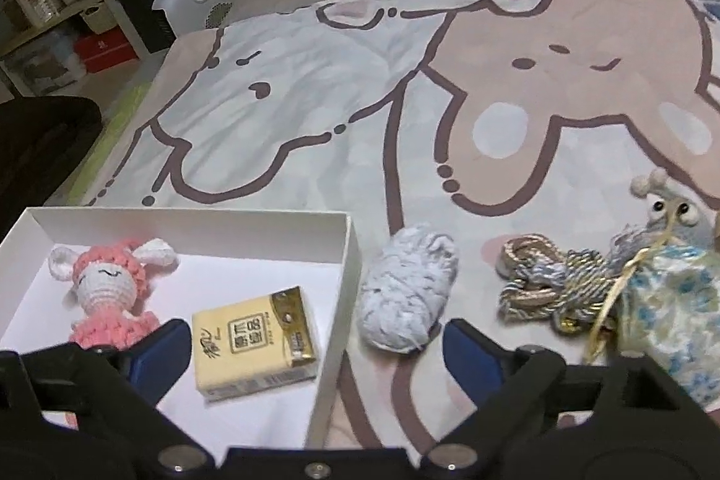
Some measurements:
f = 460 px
**Question:** Put a dot at the midpoint of the pale yarn ball and the floral pouch: is the pale yarn ball to the dot's left or right?
**Answer:** left

**Question:** In a horizontally flipped copy of this image, which side of the floral pouch would the pale yarn ball be on, right or left?
**Answer:** right

**Question:** If the camera's near clipping plane were pushed steadily outward, which of the pale yarn ball or the floral pouch would get clipped first?
**Answer:** the floral pouch

**Question:** Moving straight from the camera at a steady speed, which of the floral pouch or the pale yarn ball would be reached later?
**Answer:** the pale yarn ball

